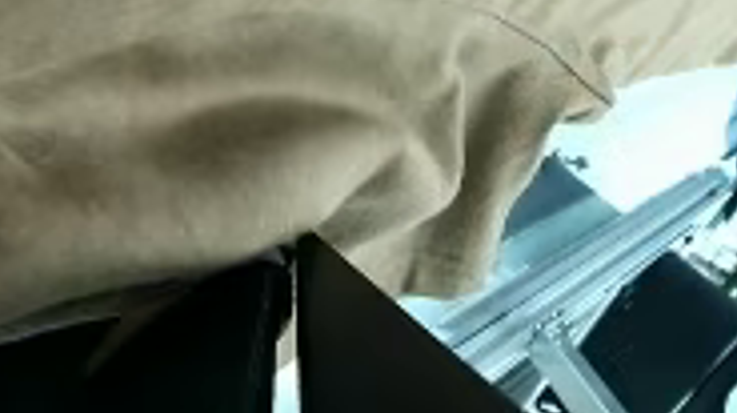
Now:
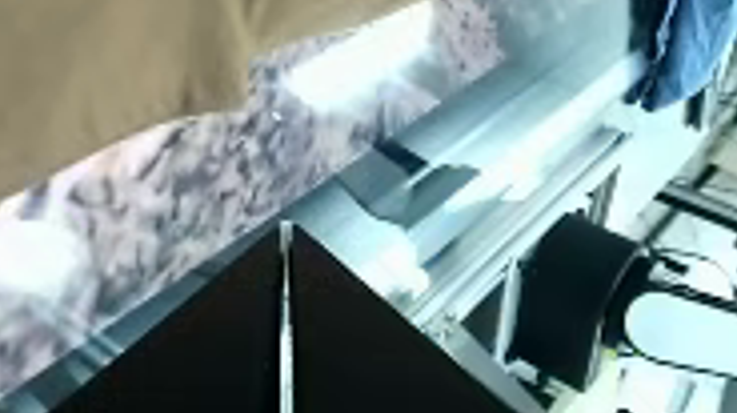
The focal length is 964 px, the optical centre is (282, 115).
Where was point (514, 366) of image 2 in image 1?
[539, 412]
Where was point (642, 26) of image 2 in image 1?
out of view
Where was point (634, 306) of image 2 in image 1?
out of view
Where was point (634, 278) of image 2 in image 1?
out of view
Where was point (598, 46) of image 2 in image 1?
out of view
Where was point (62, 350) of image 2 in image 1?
on the gripper
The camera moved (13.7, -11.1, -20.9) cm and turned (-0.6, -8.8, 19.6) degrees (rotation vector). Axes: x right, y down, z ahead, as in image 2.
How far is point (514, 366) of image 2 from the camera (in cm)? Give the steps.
Match in image 1: (539, 412)
Lens distortion: small
Without the rotation = (539, 412) rotated by (0.6, 8.8, -19.6) degrees = (793, 284)
Parallax in x = 793 - 514 = 279 px
Pixels from centre = 793 - 282 = 511 px
Depth = (focal length · move right - pixels from centre · move ahead) / parallax = (964 · 13.7 - 511 · (-20.9)) / 279 = (13206.8 - (-10679.9)) / 279 = 23886.7 / 279 = 85.6 cm
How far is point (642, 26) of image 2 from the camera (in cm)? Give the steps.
Match in image 1: out of view, so can't triangulate
Estimated depth ≈ 86.9 cm
